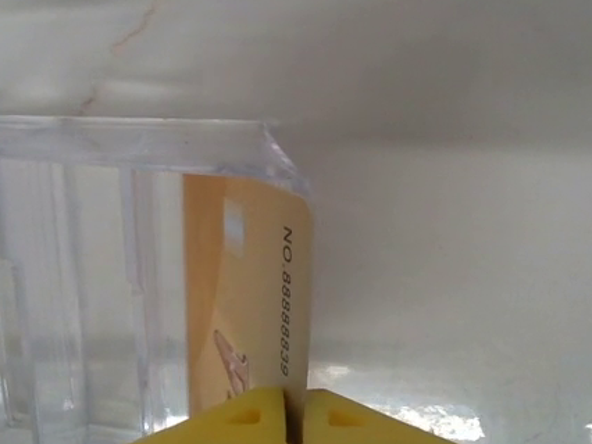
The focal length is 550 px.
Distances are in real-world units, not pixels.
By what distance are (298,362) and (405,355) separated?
75 millimetres

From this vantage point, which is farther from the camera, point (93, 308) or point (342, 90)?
point (93, 308)

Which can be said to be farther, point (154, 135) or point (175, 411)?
point (175, 411)

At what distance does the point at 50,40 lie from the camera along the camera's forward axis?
15.4 centimetres

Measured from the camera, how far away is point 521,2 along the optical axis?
12.7 centimetres

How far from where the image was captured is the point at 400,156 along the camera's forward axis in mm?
141

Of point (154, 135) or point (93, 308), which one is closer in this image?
point (154, 135)

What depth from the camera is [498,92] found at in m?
0.13

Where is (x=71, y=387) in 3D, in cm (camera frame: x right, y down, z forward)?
(-7.5, 5.5, 18.1)

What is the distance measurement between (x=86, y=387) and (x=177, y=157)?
0.09m

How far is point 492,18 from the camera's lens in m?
0.13

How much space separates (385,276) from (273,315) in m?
0.06

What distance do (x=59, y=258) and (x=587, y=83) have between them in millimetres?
155

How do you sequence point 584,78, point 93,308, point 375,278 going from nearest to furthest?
point 584,78 < point 375,278 < point 93,308

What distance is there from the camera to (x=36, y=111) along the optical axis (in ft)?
0.52

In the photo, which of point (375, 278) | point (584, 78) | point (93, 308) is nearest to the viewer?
point (584, 78)

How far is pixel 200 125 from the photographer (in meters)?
0.15

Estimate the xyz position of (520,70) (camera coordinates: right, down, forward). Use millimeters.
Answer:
(54, -37, 131)

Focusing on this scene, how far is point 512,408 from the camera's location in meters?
0.15

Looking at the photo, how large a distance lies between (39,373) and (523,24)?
179mm

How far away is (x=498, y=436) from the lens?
154mm

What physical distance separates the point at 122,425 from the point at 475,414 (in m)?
0.11

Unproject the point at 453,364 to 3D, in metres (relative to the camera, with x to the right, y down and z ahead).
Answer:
(0.044, 0.040, 0.152)
